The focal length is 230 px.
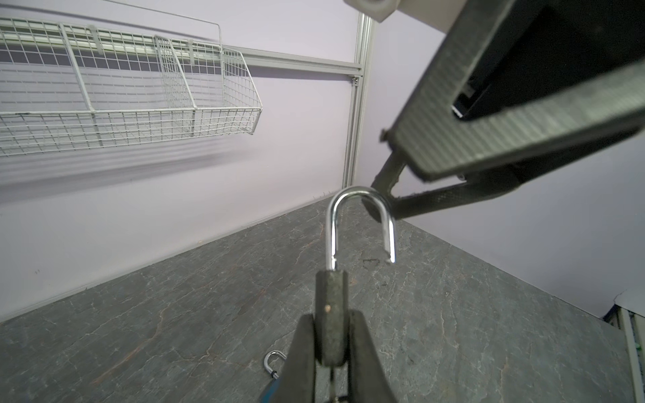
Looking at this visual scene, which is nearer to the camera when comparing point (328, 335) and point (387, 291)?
point (328, 335)

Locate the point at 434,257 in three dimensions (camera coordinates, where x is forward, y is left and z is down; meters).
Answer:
(0.559, -0.267, 0.137)

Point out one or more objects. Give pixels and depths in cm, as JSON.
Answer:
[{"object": "dark grey padlock", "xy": [332, 296], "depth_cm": 8.1}]

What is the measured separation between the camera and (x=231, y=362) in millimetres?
327

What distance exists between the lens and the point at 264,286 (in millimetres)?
448

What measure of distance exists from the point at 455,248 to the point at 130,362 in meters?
0.684

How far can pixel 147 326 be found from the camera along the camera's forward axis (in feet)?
1.194

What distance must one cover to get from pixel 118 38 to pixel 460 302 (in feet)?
2.375

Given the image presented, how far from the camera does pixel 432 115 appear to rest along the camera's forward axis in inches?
1.94

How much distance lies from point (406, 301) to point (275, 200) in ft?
1.455

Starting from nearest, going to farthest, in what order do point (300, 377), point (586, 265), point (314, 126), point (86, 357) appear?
point (300, 377) < point (86, 357) < point (586, 265) < point (314, 126)

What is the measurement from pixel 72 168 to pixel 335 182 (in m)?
0.677

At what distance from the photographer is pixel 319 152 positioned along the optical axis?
764 mm

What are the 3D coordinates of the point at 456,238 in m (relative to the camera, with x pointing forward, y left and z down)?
(0.637, -0.365, 0.105)

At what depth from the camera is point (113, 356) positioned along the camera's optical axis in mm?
324

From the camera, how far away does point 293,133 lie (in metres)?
0.666

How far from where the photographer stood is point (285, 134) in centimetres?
65.1
